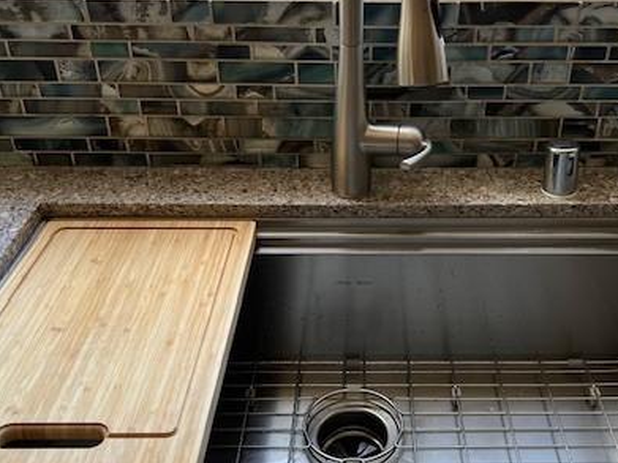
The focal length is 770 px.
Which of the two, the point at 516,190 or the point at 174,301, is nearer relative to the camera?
the point at 174,301

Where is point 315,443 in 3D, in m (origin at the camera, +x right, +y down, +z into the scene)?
(0.01, 0.27, 0.97)

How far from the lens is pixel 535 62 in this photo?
3.51 ft

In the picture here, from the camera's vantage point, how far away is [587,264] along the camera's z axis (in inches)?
40.9

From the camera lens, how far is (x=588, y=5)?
40.6 inches

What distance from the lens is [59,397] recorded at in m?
0.78

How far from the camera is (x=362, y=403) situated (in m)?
1.03

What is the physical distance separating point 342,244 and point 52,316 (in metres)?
0.38

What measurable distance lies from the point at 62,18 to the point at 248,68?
0.84ft

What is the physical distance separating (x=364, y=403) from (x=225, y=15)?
1.83 feet

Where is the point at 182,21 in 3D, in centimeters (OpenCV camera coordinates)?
(-17, -29, 107)

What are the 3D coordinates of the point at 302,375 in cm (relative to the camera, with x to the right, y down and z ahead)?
(-1, 20, 108)

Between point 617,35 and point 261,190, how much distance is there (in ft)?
1.79

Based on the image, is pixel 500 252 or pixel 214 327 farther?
pixel 500 252

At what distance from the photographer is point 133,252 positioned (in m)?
1.02

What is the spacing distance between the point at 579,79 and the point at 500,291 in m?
0.32

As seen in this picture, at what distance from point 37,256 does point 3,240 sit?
0.14ft

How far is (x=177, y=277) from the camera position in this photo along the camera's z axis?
0.96 metres

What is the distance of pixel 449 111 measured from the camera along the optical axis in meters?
1.12

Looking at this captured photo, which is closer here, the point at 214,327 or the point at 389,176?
the point at 214,327

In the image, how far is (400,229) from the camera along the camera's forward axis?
1074 mm
